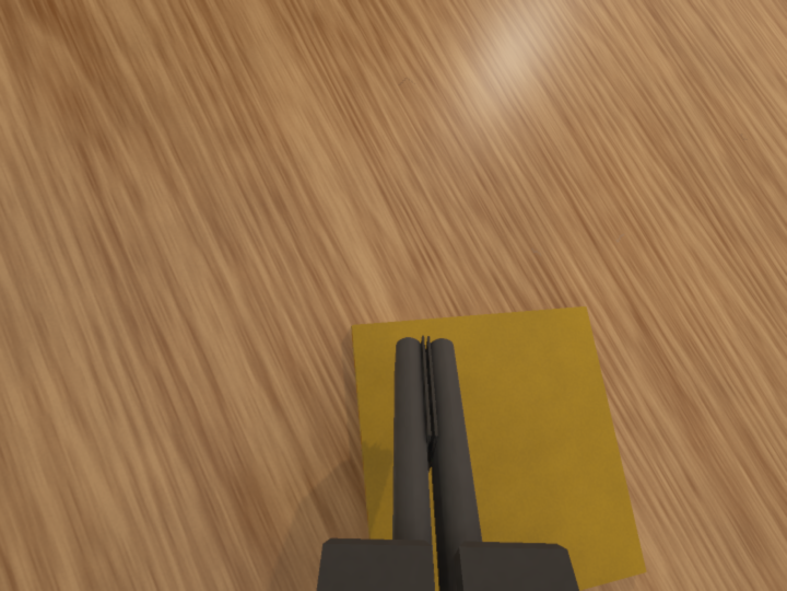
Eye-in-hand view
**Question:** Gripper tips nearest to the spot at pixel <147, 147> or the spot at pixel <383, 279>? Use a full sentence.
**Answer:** Of the spot at pixel <147, 147> and the spot at pixel <383, 279>, the one the claw is nearest to is the spot at pixel <383, 279>.

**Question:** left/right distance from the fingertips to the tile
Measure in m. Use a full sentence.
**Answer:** Measured sideways from the fingers, the position of the tile is 0.032 m to the right.

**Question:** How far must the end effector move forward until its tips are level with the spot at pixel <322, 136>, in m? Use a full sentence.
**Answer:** The spot at pixel <322, 136> lies ahead of the gripper tips, along the gripper axis, by 0.076 m.

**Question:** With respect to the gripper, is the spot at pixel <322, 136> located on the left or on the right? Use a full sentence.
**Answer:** To center on the spot at pixel <322, 136>, the arm must translate left.

